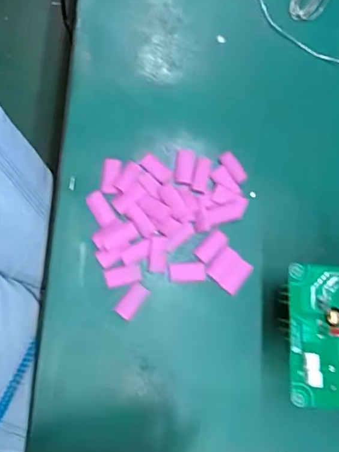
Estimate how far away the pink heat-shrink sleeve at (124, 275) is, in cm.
32.5
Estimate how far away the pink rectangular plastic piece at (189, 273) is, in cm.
32.9
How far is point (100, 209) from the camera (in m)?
0.331
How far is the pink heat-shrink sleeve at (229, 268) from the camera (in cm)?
32.9
